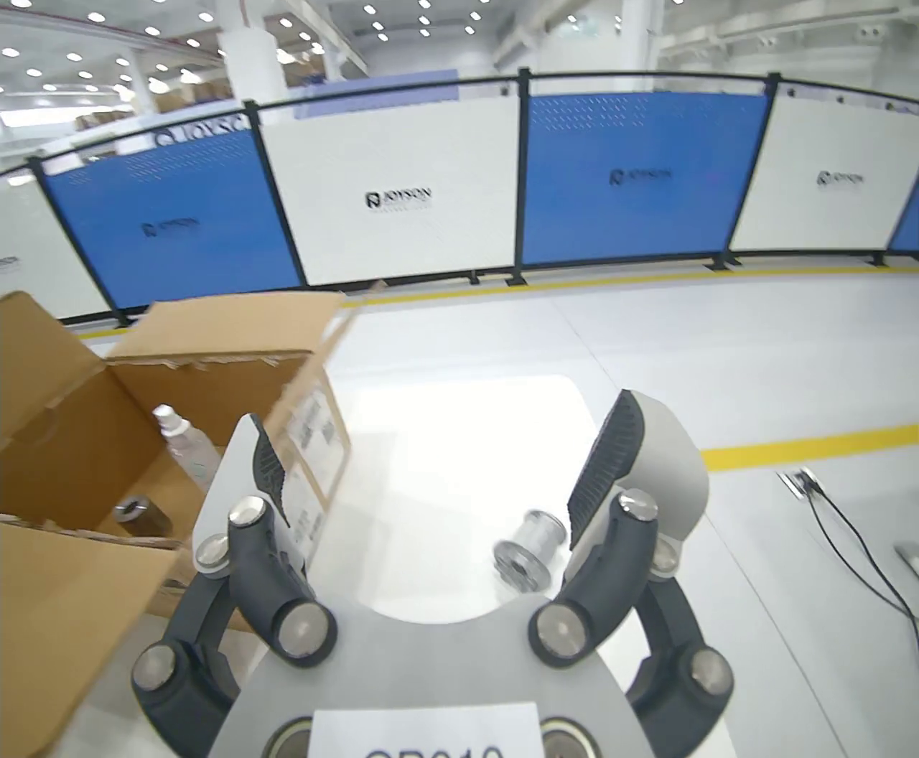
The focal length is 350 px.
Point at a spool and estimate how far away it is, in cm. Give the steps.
Location: (531, 547)
Edges: (502, 540), (552, 559)
Apparent size = √((552 - 502)² + (559 - 540)²) = 53 px
True size ≈ 4.8 cm
Distance = focal length × true size / apparent size = 350 × 4.8 / 53 = 31.7 cm
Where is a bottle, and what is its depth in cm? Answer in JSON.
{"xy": [183, 441], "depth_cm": 36.7}
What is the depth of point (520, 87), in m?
1.823
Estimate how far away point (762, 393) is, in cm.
133.6
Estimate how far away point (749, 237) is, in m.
2.308
